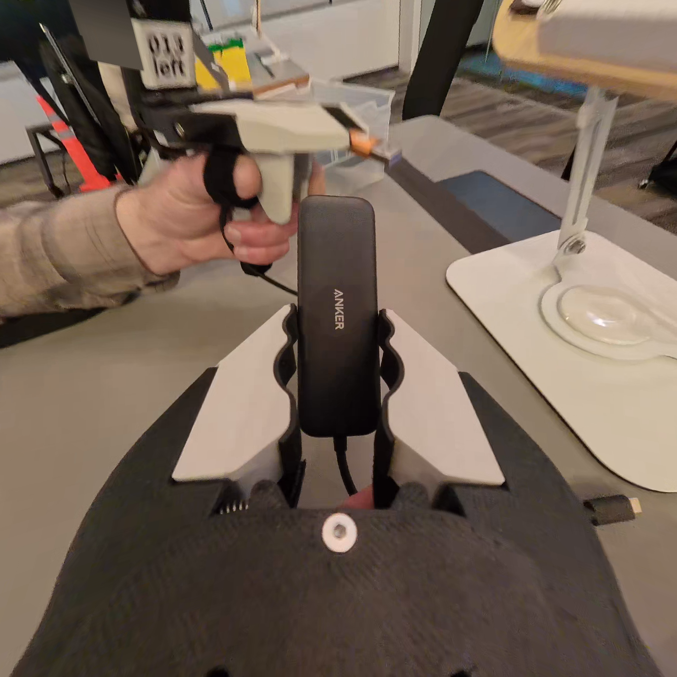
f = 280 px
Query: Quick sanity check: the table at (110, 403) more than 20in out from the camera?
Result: No.
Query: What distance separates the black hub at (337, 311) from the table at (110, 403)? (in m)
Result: Approx. 0.241m.
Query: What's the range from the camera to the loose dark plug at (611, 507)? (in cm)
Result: Approx. 14.9cm.
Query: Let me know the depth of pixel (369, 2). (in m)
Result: Approx. 3.642m.
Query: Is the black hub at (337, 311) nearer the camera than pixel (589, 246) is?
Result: Yes.
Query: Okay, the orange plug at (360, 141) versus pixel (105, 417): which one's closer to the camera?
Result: The orange plug at (360, 141).
